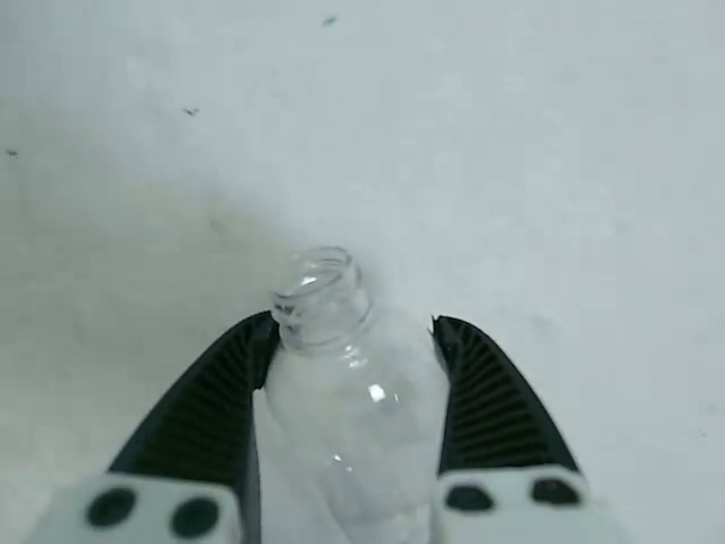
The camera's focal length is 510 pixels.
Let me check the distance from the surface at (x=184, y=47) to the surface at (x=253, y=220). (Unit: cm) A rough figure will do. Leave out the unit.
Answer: 5
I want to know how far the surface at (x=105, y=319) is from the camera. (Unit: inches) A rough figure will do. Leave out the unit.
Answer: 6
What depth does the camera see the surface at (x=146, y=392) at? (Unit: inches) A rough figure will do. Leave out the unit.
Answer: 6
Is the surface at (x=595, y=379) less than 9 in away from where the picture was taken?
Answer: yes
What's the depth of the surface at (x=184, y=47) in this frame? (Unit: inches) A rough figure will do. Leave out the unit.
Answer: 5
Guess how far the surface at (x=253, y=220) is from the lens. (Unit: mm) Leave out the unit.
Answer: 143
